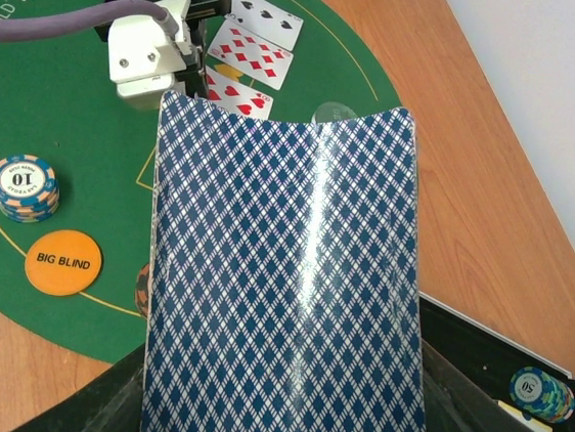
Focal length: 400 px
Query: What's the z-distance of the point at (449, 192) from the camera?
Result: 47 cm
Query: What's the z-distance of the point at (463, 311) from the camera?
Result: 41 cm
Query: What's the z-distance of the point at (65, 65) from the camera?
Result: 35 cm
Query: What's the z-distance of the point at (268, 210) from the camera?
Result: 8 cm
Query: What's the z-distance of the point at (504, 192) from the camera?
Result: 51 cm
Query: What's the z-distance of the point at (436, 355) from the camera?
Result: 8 cm
Query: What's the camera depth reading for the point at (564, 408)?
Result: 36 cm
Query: Taking depth into account, what's the distance between the point at (504, 192) and the point at (449, 192)?
Result: 10 cm
